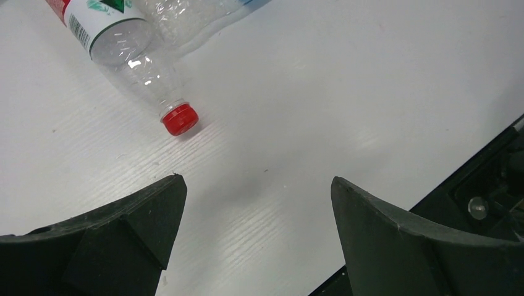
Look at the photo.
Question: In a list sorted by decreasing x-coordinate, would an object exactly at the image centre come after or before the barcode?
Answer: before

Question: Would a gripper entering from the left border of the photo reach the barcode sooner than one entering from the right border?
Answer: yes

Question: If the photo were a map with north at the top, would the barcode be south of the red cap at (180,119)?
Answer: no

